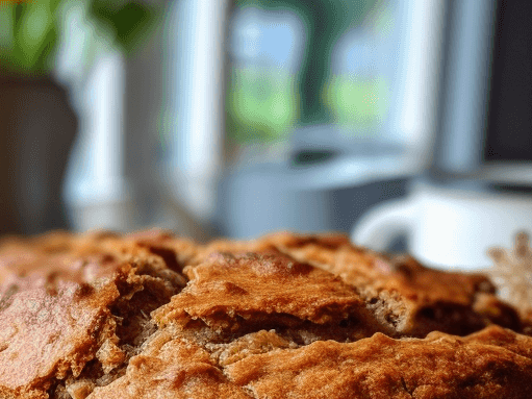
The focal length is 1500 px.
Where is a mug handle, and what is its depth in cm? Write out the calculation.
Pixel: (385, 223)
Edges: (352, 241), (415, 205)
Size in the image = sqrt((415 - 352)**2 + (241 - 205)**2) = 73 px
Actual size ~ 2.9 cm
Depth = focal length * actual size / size in the image = 1500 * 2.9 / 73 = 59.6 cm
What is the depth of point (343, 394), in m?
0.414
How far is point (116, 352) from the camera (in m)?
0.437
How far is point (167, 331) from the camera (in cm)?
44.1
